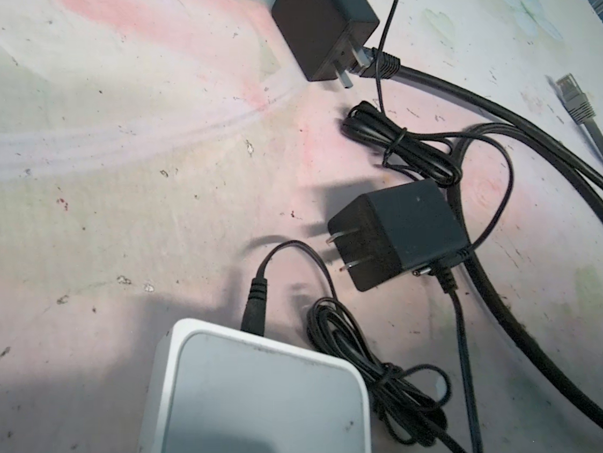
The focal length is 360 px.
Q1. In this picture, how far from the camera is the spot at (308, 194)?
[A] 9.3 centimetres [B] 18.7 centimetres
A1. [B] 18.7 centimetres

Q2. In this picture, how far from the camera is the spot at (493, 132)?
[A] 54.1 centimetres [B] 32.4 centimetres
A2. [B] 32.4 centimetres

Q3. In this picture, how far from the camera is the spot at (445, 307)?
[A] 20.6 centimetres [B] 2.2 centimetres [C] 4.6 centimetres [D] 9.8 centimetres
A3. [A] 20.6 centimetres

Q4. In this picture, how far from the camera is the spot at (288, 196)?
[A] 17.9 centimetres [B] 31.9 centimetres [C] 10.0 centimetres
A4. [A] 17.9 centimetres

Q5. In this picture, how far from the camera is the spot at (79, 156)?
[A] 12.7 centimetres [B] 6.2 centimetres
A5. [A] 12.7 centimetres

